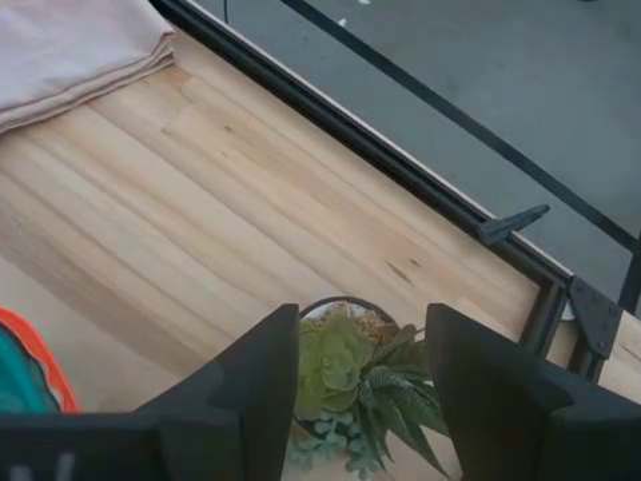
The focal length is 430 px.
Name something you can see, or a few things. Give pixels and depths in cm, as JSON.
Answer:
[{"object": "small potted plant", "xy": [351, 374], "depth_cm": 28.4}]

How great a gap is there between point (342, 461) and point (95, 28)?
0.449 m

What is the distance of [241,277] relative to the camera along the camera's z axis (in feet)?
1.225

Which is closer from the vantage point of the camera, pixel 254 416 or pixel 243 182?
pixel 254 416

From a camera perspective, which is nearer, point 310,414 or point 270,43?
point 310,414

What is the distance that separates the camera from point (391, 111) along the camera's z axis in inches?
62.86

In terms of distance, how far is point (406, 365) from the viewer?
0.275m

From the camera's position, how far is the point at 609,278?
5.104ft

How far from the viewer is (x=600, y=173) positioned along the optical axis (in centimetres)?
173.8

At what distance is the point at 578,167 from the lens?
5.647 feet

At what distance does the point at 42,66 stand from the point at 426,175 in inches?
14.68

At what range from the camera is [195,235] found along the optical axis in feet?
1.239

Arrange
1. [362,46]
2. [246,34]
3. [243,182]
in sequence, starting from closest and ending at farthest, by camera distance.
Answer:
1. [243,182]
2. [246,34]
3. [362,46]

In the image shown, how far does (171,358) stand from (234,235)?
0.115 metres

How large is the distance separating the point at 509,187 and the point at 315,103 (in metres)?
1.356

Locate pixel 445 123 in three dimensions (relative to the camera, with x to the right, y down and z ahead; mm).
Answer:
(476, -444, 1635)

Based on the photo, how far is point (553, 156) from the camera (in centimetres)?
170.8

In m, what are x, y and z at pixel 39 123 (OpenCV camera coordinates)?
(-0.248, -0.103, 0.383)
